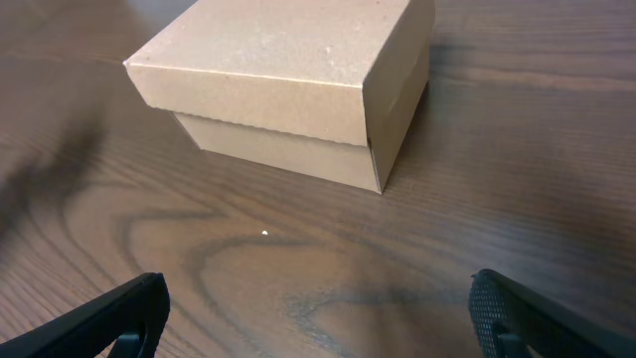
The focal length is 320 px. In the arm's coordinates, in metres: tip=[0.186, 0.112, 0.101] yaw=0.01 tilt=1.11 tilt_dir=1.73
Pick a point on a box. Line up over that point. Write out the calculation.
Box: pixel (288, 79)
Spot straight below the gripper: below the image
Offset right in the image ≈ -0.018 m
Offset up in the image ≈ 0.120 m
Image right, in the arm's axes = (cos(yaw), sin(yaw)) = (cos(0.01), sin(0.01)) = (1.000, 0.010)
Image up, in the arm's axes = (-sin(yaw), cos(yaw)) = (-0.010, 1.000)
Move = offset right × image right + offset up × image up = -0.018 × (1.000, 0.010) + 0.120 × (-0.010, 1.000) = (-0.019, 0.120) m
Target = tip + move = (0.186, 0.112) + (-0.019, 0.120) = (0.167, 0.232) m
Length of the move = √((-0.019)² + 0.120²) = 0.121 m
Lined up before moving (within 0.02 m)? 0.121 ≥ 0.02, so no
